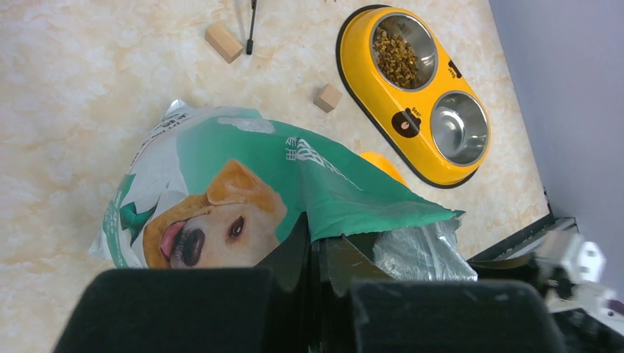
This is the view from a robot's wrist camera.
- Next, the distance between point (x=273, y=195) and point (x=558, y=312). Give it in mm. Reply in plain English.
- Taking depth into account, point (x=273, y=195) and point (x=558, y=312) are 318 millimeters apart.
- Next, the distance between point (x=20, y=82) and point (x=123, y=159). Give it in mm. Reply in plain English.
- Taking depth into account, point (x=20, y=82) and point (x=123, y=159) are 143 millimeters apart.
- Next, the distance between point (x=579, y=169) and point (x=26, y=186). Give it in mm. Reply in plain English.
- Taking depth into account, point (x=579, y=169) and point (x=26, y=186) are 985 millimeters apart.
